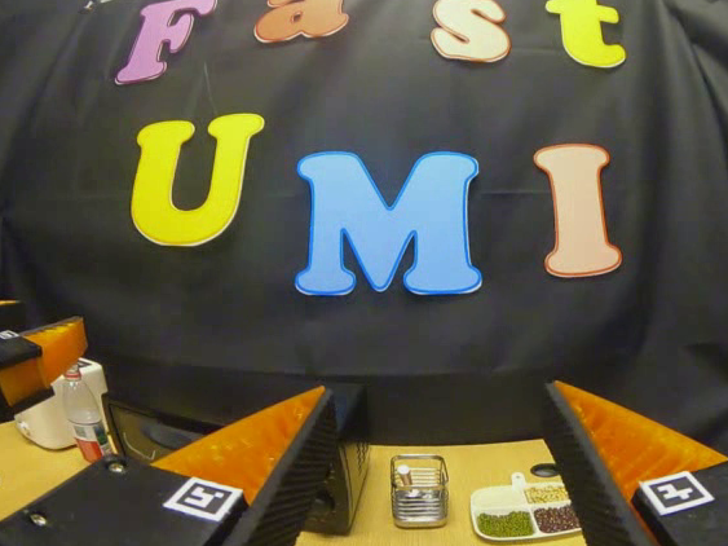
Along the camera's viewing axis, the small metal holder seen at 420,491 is 47 cm out.
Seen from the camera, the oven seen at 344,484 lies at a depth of 43 cm.
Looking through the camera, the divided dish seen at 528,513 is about 43 cm away.
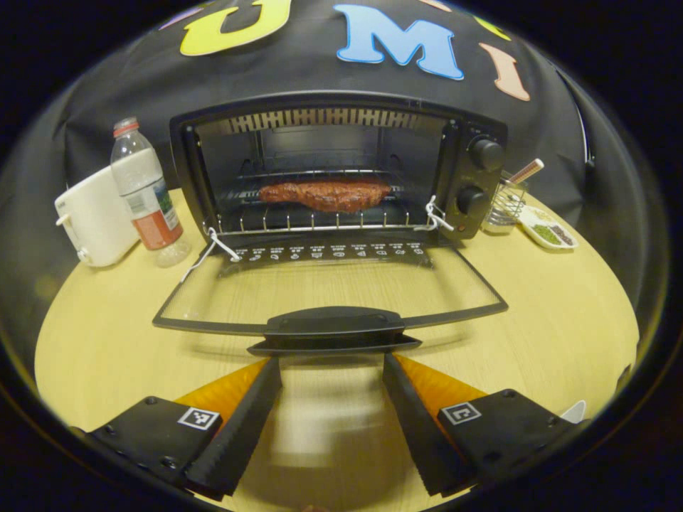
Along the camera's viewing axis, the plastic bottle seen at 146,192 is 18 cm out.
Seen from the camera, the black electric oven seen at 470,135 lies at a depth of 18 cm.
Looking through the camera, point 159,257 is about 24 cm away.
